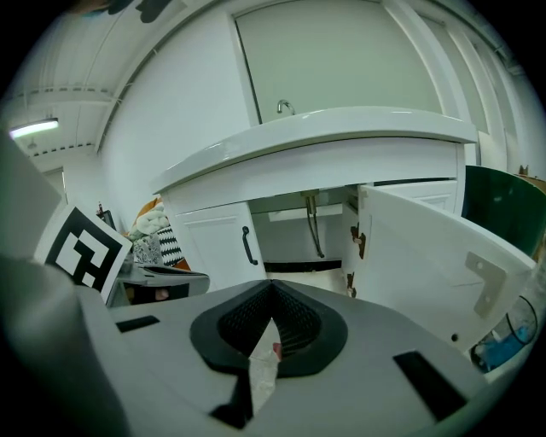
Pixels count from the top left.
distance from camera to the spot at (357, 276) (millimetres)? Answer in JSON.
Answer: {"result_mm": 306}
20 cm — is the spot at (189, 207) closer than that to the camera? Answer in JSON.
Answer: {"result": false}
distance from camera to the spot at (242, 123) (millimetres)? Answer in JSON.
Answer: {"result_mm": 684}
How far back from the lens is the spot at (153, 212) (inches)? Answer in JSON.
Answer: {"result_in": 26.5}
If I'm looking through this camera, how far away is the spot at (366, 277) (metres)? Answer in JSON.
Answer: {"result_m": 0.243}
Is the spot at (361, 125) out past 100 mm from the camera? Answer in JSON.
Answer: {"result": true}
